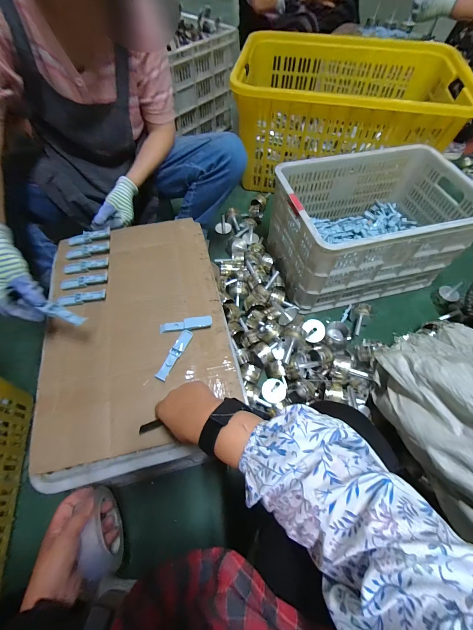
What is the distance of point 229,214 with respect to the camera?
1.06m

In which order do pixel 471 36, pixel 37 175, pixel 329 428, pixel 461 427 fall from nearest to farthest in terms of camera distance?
pixel 329 428, pixel 461 427, pixel 37 175, pixel 471 36

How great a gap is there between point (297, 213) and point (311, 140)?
0.48 metres

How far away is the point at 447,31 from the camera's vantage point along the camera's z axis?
52.30 inches

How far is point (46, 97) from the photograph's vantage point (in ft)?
1.83

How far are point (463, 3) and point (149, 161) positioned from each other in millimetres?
1374

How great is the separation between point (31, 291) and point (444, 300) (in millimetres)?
1128

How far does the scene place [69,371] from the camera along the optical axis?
1.544 feet

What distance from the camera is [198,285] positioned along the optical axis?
56.6cm

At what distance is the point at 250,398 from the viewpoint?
2.251ft

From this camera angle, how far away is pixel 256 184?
46.03 inches

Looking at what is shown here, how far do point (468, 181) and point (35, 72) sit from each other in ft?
3.62

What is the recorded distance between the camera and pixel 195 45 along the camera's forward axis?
1.05 m

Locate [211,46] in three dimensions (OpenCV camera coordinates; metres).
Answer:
(-0.107, -1.126, 1.101)

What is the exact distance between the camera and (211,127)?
1.33m

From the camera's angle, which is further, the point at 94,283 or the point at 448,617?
the point at 94,283

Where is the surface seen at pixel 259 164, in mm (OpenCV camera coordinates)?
(93, -620, 1091)

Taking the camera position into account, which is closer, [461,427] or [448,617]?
[448,617]

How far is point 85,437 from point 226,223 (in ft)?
2.72

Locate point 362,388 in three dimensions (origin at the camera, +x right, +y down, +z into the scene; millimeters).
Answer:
(318, 184, 687)

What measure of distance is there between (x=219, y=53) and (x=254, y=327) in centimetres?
121.2

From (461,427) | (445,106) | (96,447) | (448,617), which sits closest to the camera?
(448,617)

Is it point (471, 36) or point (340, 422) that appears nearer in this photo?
point (340, 422)
